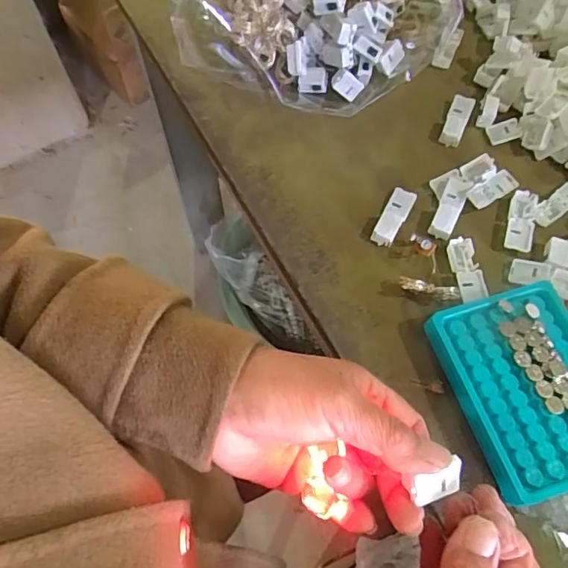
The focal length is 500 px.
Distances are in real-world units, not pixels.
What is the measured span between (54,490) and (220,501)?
221 mm

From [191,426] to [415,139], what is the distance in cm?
33.1

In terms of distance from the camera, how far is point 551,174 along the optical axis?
43.3 cm

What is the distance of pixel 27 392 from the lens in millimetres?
197

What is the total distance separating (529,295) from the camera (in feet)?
1.190

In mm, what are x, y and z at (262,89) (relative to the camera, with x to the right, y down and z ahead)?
(-20, -178, 461)

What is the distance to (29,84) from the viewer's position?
3.671 feet

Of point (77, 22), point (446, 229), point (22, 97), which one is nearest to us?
point (446, 229)

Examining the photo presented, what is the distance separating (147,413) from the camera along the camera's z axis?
24.2 cm

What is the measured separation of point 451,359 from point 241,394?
0.577 ft

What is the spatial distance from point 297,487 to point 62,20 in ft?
4.679

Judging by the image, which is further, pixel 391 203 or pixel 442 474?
pixel 391 203

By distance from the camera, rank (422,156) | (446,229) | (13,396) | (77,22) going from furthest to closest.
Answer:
(77,22), (422,156), (446,229), (13,396)

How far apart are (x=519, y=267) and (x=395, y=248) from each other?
9.6cm

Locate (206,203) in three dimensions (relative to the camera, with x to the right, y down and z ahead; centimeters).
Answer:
(-15.7, -16.5, 102.6)

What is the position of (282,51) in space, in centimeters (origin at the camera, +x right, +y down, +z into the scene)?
(-0.2, -21.0, 45.4)

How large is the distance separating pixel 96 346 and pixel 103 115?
1.280 meters

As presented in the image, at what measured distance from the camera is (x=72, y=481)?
202 millimetres

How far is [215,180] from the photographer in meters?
0.947

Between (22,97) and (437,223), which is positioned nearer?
(437,223)

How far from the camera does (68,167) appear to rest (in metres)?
1.299

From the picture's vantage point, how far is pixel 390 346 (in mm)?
367

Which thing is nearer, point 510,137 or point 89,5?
point 510,137
